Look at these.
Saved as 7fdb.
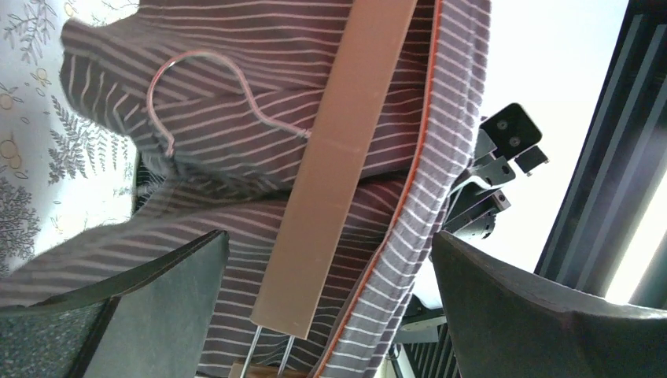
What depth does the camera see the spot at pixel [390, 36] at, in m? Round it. 0.15 m
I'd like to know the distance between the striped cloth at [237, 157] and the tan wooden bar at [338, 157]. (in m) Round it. 0.05 m
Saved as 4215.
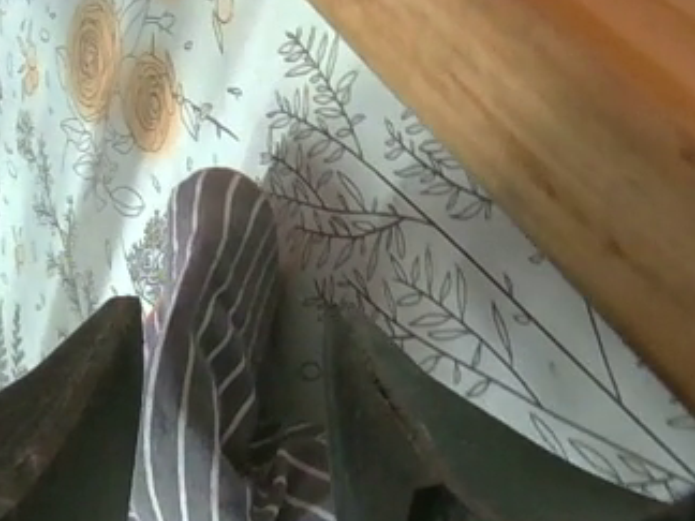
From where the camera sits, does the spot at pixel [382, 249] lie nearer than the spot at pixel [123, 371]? No
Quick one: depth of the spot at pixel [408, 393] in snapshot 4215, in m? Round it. 0.10 m
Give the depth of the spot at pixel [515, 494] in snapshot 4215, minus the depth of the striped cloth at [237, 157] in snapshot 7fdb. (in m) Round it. -0.08 m
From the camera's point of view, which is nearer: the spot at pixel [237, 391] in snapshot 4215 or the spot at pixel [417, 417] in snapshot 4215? The spot at pixel [417, 417] in snapshot 4215
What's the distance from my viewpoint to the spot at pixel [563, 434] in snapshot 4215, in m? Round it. 0.15 m
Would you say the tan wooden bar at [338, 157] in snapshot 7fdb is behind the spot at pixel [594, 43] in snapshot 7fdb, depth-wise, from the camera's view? No
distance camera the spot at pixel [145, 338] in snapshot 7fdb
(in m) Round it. 0.08 m
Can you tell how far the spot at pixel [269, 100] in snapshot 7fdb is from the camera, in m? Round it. 0.15 m
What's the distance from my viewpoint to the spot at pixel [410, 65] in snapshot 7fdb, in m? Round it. 0.17 m
